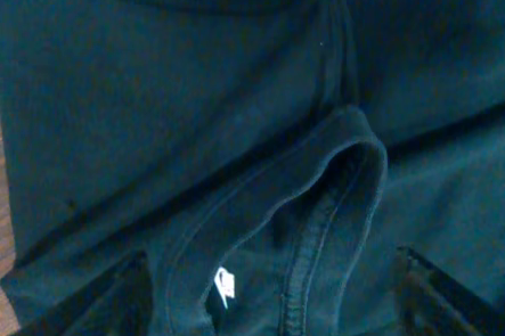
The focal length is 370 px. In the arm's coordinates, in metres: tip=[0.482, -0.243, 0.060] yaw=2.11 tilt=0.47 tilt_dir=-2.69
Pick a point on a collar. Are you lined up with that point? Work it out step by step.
Collar: at (342, 178)
Going straight down, the gripper lands at: (266, 226)
Error right in the image ≈ 0.028 m
Error up in the image ≈ 0.018 m
Image right, in the arm's axes = (cos(yaw), sin(yaw)) = (cos(2.11), sin(2.11)) = (-0.513, 0.858)
Image up, in the arm's axes = (-sin(yaw), cos(yaw)) = (-0.858, -0.513)
Move = error right × image right + error up × image up = 0.028 × (-0.513, 0.858) + 0.018 × (-0.858, -0.513) = (-0.030, 0.015) m
New position = tip + move = (0.482, -0.243) + (-0.030, 0.015) = (0.452, -0.228) m
Length of the move = √((-0.030)² + 0.015²) = 0.034 m
Lined up (within 0.02 m)? 0.034 ≥ 0.02, so no
